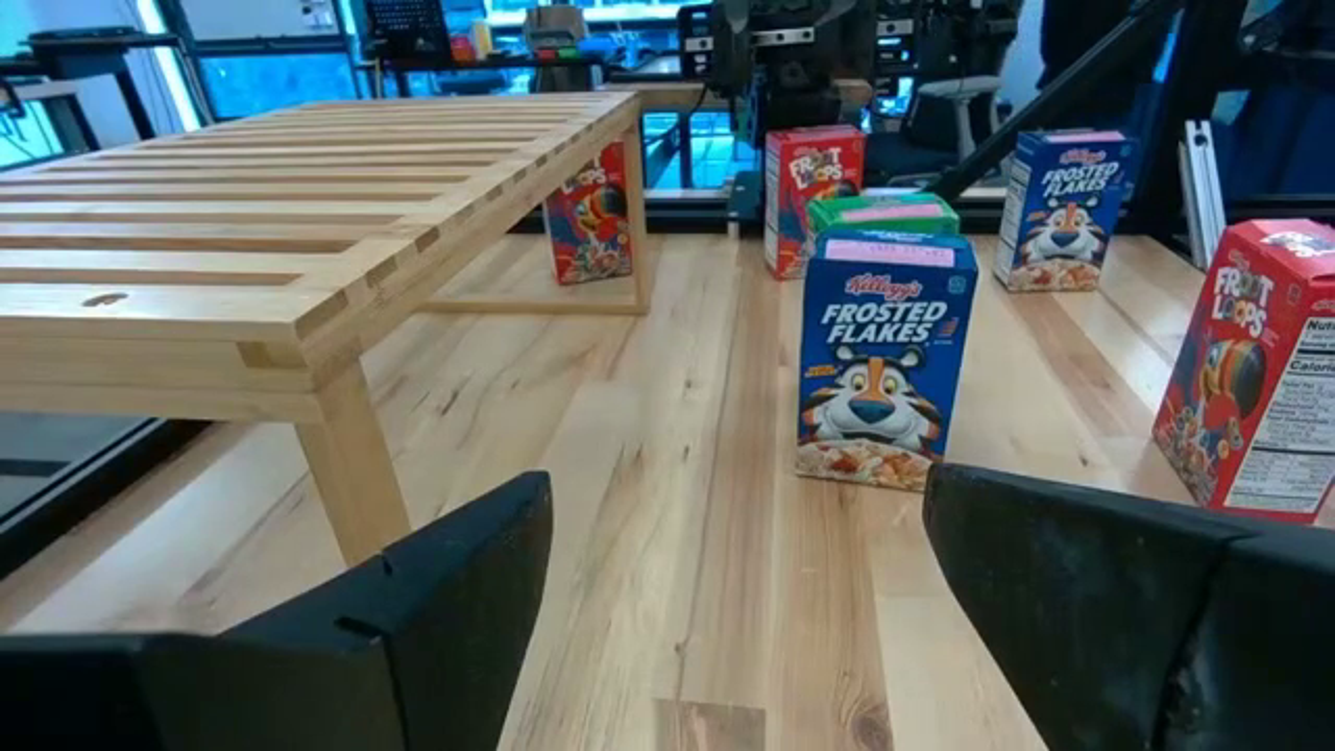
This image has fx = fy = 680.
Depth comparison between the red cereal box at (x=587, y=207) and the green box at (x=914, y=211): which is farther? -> The red cereal box
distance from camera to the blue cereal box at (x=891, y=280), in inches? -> 12.2 inches
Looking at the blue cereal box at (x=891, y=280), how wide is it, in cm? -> 7.6 centimetres
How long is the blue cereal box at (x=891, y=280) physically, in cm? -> 13.1 centimetres
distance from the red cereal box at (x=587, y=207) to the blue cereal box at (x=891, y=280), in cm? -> 36.6 centimetres
